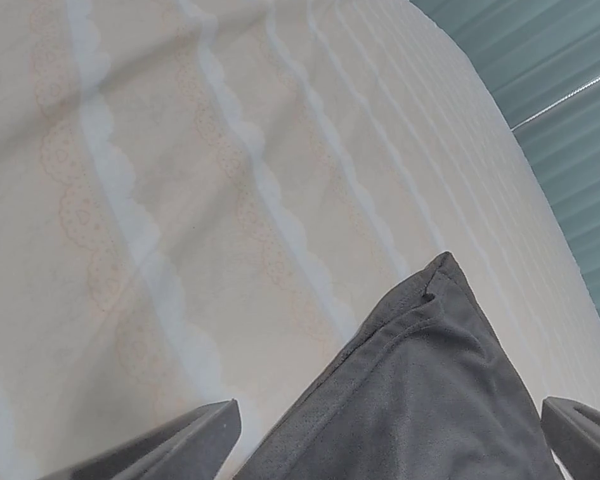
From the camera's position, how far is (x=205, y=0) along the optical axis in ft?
0.678

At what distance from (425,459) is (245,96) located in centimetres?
23.7

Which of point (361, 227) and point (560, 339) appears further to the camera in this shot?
point (560, 339)

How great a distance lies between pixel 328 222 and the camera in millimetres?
200

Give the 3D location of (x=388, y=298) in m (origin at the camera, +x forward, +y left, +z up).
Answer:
(0.202, -0.055, -0.037)

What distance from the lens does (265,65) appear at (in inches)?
8.69

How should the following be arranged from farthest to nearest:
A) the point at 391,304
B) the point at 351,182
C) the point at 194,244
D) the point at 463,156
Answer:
the point at 463,156 → the point at 351,182 → the point at 391,304 → the point at 194,244

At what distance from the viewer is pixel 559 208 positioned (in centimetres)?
118.6

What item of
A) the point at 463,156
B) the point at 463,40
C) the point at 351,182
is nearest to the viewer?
the point at 351,182

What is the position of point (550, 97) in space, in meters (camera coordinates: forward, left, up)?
(1.103, -1.065, 0.657)

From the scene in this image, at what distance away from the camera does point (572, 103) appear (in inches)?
40.94

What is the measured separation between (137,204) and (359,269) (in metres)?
0.126

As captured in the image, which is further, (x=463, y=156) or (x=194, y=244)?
(x=463, y=156)

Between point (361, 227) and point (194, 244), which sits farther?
point (361, 227)

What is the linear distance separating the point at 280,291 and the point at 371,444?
8.7cm

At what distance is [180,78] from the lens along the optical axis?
17.1cm

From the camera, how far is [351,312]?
0.181m

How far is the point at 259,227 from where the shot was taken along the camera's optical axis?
0.548 feet

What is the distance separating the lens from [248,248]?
159 millimetres

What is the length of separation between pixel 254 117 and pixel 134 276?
11.7cm

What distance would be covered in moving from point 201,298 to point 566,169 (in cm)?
159.6

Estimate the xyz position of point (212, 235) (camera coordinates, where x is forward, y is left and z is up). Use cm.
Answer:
(15.0, 3.9, 0.2)

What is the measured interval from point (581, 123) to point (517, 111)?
0.301m
